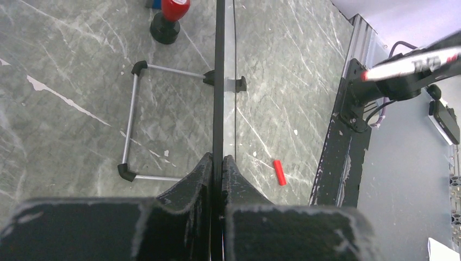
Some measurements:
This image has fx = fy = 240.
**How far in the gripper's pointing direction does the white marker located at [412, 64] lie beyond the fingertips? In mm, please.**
The forward distance from the fingertips along the gripper's pointing direction to the white marker located at [412, 64] is 51 mm.

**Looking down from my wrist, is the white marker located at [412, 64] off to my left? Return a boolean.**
False

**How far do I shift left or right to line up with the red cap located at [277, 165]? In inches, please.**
Lining my fingers up with the red cap located at [277, 165] takes a sideways move of 3.3 in to the right.

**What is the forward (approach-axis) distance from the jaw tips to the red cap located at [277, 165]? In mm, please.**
Ignoring sideways offset, the red cap located at [277, 165] is ahead of the fingertips along the tool axis by 121 mm.

